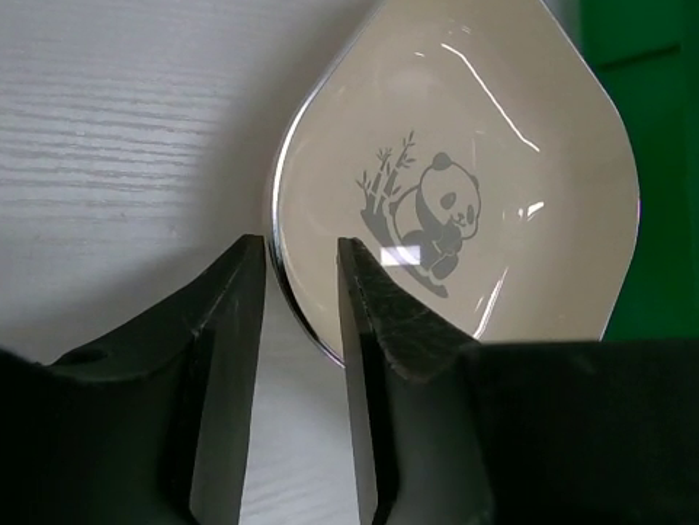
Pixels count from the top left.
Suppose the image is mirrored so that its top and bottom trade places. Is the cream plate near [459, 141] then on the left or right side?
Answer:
right
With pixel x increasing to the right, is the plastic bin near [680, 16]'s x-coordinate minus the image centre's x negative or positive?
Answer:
positive
